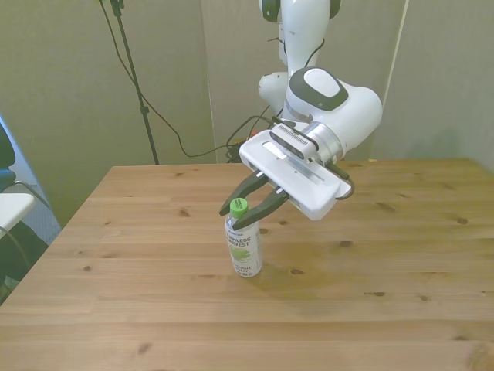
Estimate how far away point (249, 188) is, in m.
0.508
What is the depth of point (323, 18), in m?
0.626
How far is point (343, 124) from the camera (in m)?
0.511
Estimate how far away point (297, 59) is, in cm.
68.0
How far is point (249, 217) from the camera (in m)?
0.481
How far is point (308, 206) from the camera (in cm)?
45.5
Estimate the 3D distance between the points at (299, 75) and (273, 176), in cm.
19.0
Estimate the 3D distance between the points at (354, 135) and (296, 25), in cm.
28.9
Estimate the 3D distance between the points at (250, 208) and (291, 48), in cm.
40.2
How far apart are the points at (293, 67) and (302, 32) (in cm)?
7.3
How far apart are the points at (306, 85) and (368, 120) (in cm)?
12.3
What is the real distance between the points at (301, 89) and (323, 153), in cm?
12.3
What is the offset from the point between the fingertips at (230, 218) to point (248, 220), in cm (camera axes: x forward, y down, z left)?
-0.9, 0.3, -3.0
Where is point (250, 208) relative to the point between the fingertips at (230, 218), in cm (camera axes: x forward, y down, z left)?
-1.1, -1.7, -3.3
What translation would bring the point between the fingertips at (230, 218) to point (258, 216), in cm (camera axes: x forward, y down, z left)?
-0.5, -0.4, -4.5
